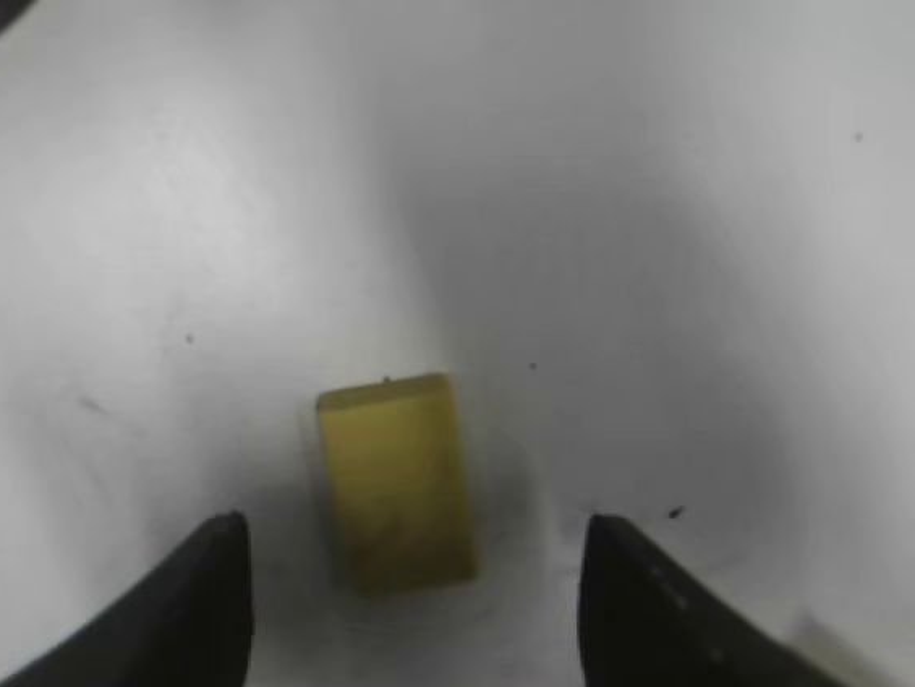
Q1. State the lateral offset of the small yellow eraser with respect to the gripper tips. (in cm) Return JSON. Use signs: + is left.
A1. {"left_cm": 0.3}

Q2. Along the approach direction, how far must the gripper still advance to reach the small yellow eraser, in cm? Return JSON.
A2. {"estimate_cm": 1.6}

Q3. Report the small yellow eraser's offset above or below the gripper's aim line in the end effector's frame. (in cm) Return JSON. Count up as positive.
A3. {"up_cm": 0.6}

